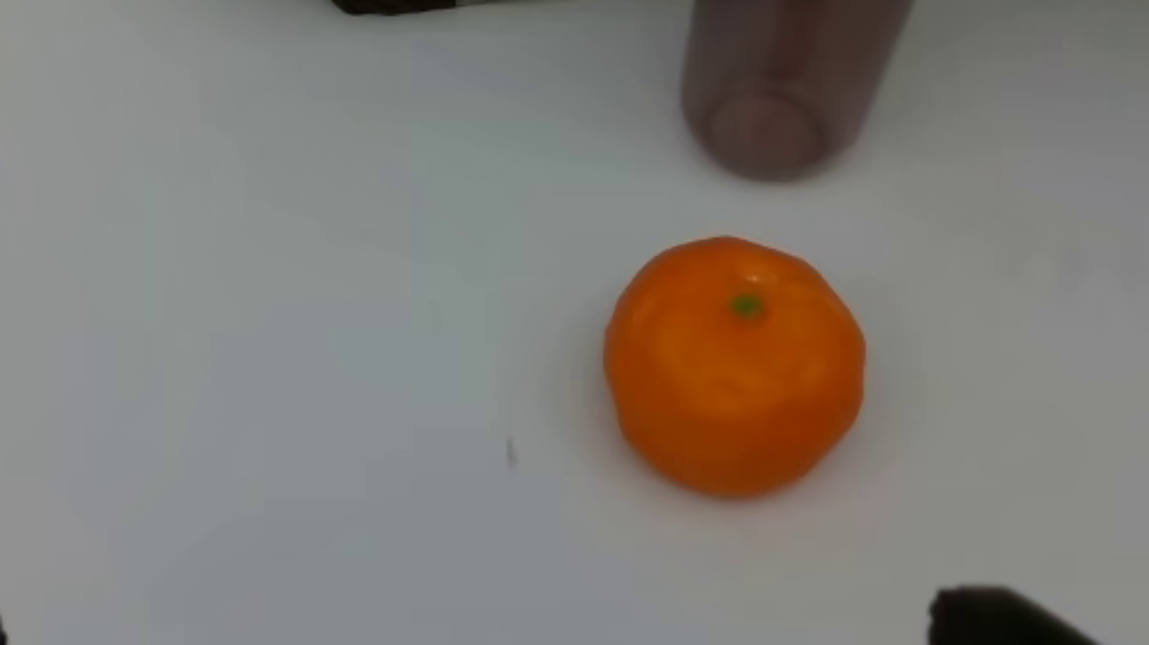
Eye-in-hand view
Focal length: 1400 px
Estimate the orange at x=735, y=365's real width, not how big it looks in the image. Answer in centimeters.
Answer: My estimate is 7 cm.
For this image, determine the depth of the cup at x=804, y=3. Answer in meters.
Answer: 0.43 m.
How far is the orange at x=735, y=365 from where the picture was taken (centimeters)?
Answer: I'd estimate 39 cm.
